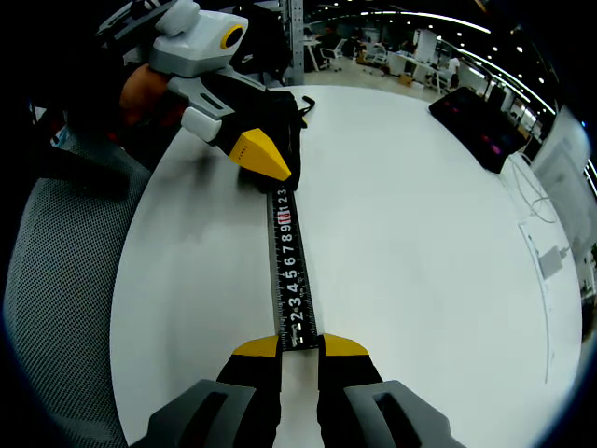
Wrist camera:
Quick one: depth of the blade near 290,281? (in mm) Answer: 121mm.
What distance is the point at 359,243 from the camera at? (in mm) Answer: 159mm.
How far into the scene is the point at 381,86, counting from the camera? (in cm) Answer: 228.4cm.
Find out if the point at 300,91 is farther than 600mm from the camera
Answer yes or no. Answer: No.
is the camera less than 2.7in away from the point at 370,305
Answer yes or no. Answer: No.
